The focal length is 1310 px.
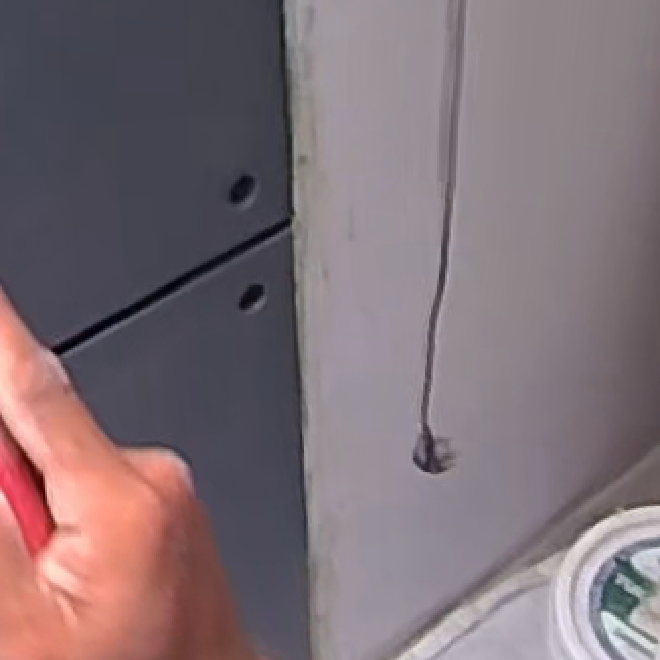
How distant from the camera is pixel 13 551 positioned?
0.336 metres

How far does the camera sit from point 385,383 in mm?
1256

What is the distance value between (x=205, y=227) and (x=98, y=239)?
9.3 cm

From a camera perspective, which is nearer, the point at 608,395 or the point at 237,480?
the point at 237,480

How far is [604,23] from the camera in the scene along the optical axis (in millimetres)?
1495

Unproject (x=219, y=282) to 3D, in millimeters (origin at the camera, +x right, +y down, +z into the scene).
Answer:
(-92, -39, 1100)

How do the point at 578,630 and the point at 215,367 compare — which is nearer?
the point at 215,367

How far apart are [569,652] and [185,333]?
58.9 cm

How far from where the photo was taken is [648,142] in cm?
150.3

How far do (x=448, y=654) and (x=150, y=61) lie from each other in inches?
41.77

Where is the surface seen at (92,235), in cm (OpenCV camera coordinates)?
(-17.7, -7.0, 98.9)

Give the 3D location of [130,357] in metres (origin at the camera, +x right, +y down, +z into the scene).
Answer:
(-0.171, 0.024, 1.128)

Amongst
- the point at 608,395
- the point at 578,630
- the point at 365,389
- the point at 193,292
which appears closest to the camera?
the point at 193,292

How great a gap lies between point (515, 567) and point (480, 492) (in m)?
0.205

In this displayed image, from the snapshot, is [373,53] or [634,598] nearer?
[373,53]

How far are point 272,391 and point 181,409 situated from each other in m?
0.112

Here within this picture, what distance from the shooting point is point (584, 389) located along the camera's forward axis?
64.92 inches

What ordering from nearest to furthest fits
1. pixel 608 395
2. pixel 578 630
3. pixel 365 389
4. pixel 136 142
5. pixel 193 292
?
pixel 136 142, pixel 193 292, pixel 365 389, pixel 578 630, pixel 608 395

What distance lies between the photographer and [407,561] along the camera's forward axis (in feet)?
5.216

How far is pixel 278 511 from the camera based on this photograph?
53.57 inches

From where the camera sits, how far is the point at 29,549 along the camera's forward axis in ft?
1.142

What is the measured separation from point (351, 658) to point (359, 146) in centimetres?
78.4

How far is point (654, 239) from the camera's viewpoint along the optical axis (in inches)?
61.64
